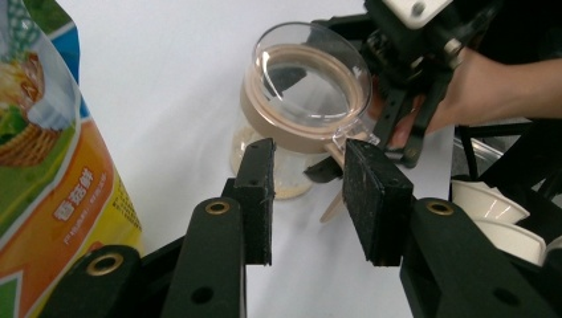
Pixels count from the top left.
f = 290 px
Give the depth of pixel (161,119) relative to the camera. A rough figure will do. The depth is 25 centimetres.
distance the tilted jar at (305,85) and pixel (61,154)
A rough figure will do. Close to 13 centimetres.
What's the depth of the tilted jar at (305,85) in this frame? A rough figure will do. Approximately 18 centimetres.
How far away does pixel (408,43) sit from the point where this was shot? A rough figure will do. It's about 17 centimetres away.
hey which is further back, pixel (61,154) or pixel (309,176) Pixel (309,176) is more distant.
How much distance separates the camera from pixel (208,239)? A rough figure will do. It's about 6 centimetres away.
